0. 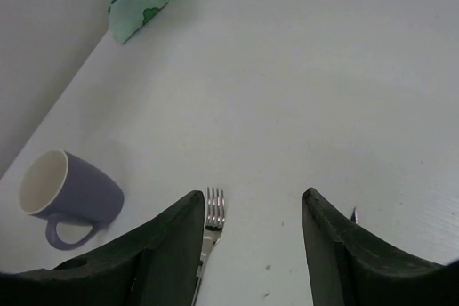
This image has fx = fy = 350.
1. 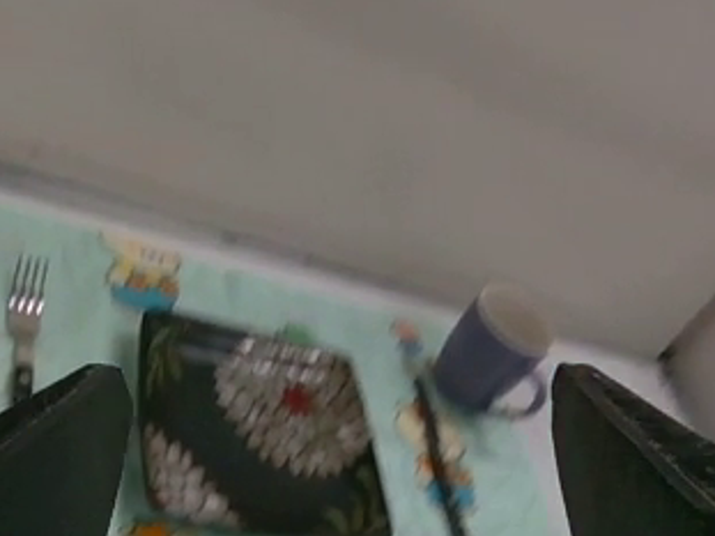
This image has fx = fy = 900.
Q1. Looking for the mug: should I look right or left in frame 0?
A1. left

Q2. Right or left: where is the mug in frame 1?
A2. right

